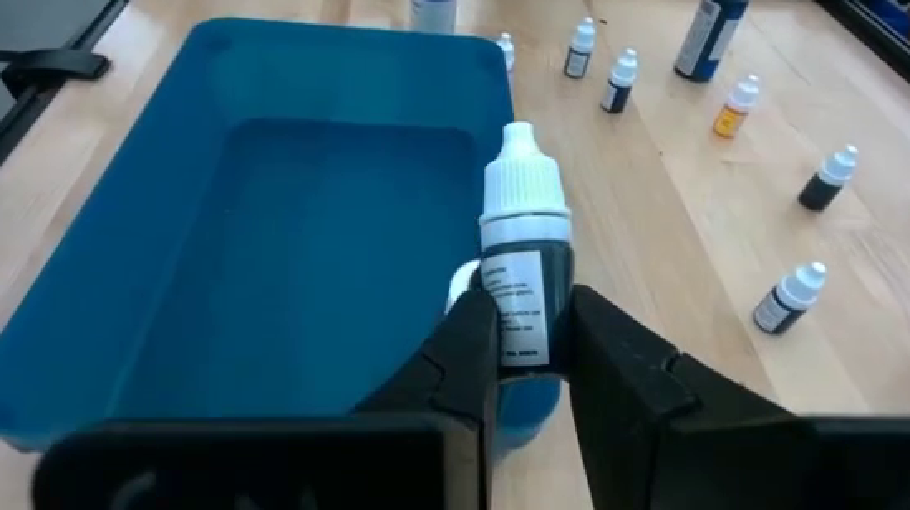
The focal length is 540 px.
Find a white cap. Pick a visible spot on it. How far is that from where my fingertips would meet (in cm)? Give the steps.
Where the fingertips would meet: at (530, 307), depth ≈ 10.9 cm
White cap: at (799, 287), depth ≈ 27.1 cm
Ahead = object depth − fingertip depth = 27.1 − 10.9 = 16.2 cm
Right of the fingertips ≈ 15.2 cm
Down from the fingertips ≈ 1.8 cm
Straight-line distance = √(ahead² + right² + down²) = √(16.2² + 15.2² + 1.8²) = 22.3 cm
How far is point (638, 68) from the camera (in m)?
0.476
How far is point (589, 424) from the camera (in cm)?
8.4
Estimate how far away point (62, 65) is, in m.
0.371
